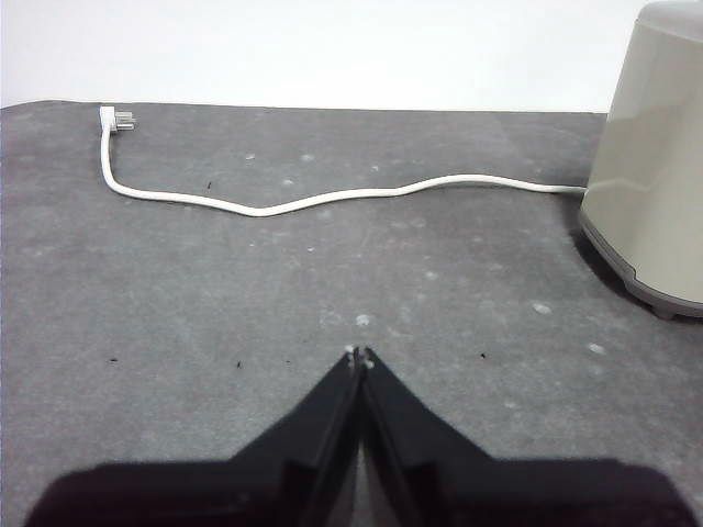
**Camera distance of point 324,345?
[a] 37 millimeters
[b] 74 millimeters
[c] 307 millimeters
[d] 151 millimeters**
c

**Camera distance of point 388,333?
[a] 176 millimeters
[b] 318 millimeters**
b

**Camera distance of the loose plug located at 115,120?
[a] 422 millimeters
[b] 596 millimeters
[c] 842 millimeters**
b

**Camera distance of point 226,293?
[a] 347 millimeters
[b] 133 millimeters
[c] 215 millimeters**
a

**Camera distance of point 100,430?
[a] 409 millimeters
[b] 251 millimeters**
b

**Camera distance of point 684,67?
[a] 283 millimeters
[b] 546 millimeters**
a

